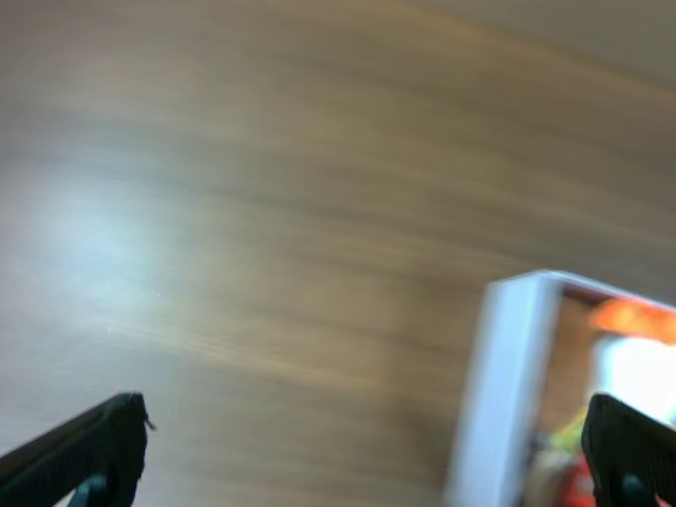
dist the point at [352, 183] to the container at [509, 380] (cm) = 21.6
